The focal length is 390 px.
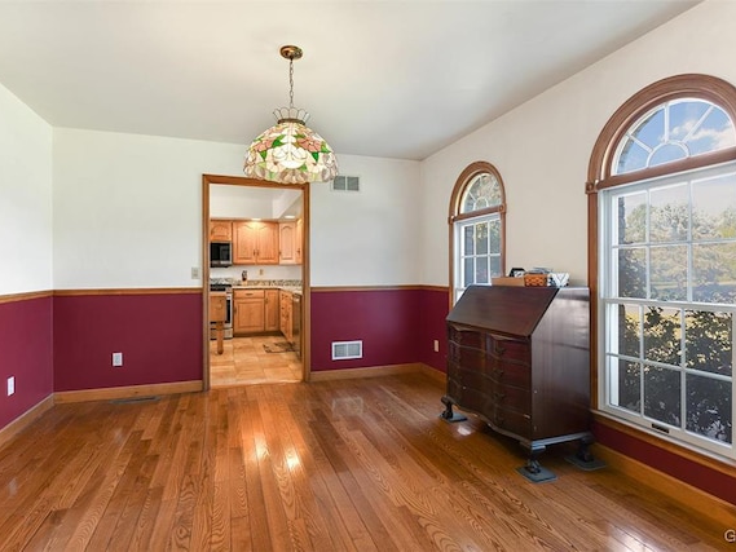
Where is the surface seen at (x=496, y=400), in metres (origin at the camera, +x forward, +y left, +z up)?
(2.62, -0.85, -0.83)

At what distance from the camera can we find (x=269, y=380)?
4294 mm

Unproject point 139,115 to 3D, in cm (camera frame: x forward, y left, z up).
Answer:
(324, 194, 136)

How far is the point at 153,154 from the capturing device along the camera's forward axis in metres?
3.77

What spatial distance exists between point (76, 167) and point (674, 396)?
4.90 meters

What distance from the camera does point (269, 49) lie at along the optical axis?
7.50ft

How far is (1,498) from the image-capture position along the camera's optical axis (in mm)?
2029

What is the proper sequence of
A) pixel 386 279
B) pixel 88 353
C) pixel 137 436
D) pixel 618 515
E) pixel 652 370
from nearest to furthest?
pixel 618 515 → pixel 652 370 → pixel 137 436 → pixel 88 353 → pixel 386 279

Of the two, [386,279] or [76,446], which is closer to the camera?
[76,446]

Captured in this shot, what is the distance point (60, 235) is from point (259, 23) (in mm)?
2862

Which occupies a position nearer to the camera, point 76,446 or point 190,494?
point 190,494

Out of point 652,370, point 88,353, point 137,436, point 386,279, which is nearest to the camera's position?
point 652,370

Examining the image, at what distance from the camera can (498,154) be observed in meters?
3.41

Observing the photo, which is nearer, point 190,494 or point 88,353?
point 190,494

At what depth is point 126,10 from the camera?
1.93 meters

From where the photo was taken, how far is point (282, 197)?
7.10 metres

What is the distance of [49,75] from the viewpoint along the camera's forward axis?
2.56m

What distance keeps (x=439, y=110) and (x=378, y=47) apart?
107cm

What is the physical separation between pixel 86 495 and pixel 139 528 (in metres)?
0.51

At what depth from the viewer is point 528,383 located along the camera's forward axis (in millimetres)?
2401

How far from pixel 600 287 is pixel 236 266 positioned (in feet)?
21.2

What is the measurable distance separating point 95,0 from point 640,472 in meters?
3.83

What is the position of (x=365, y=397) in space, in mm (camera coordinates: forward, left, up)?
(3766, 30, -1174)
